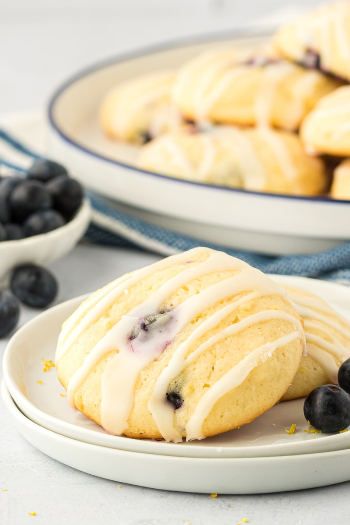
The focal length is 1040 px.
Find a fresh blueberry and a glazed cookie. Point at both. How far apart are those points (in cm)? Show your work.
Fresh blueberry: at (33, 285), depth: about 36.1 cm
Glazed cookie: at (181, 348), depth: about 25.9 cm
Gap in the image plane: about 5.2 cm
Depth gap = 36.1 - 25.9 = 10.2 cm
Distance = sqrt(gap in the image plane^2 + depth gap^2) = sqrt(5.2^2 + 10.2^2) = 11.4 cm
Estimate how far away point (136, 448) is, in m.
0.25
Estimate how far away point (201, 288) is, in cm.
27.1
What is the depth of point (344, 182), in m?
0.40
